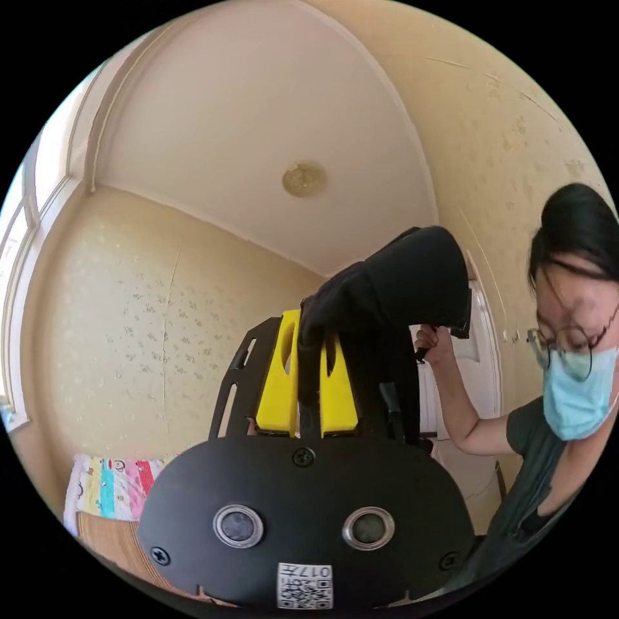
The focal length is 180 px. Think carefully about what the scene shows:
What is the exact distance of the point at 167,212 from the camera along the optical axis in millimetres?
1522

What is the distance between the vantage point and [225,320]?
195.8 centimetres

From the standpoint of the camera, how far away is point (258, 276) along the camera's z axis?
246.4cm

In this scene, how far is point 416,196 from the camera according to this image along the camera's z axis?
6.073ft

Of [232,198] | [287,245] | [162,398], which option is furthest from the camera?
[287,245]

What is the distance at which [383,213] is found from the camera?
7.138 ft

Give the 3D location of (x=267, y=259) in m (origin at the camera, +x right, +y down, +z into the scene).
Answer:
(-0.667, -0.853, 2.643)

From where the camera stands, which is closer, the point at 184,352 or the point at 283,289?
the point at 184,352

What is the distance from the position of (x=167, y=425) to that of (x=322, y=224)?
295.3 cm

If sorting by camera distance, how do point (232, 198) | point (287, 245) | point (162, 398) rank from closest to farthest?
point (162, 398) < point (232, 198) < point (287, 245)

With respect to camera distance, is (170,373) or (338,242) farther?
(338,242)

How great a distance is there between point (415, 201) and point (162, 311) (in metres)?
3.26

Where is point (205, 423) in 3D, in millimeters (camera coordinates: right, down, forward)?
(-1086, 1095, 1481)

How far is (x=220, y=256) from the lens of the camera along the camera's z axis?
203.5cm

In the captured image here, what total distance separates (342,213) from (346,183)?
1.601 ft

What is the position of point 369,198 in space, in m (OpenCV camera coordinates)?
(0.708, -1.449, 1.911)

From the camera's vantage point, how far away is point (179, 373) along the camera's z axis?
56.70 inches

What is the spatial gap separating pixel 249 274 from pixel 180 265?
911 millimetres

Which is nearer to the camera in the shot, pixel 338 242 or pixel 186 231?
pixel 186 231

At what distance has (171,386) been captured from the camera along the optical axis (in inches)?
52.78

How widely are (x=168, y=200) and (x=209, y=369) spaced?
1984 mm

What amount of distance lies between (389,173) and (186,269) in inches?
97.45

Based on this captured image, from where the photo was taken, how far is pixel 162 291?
4.747ft
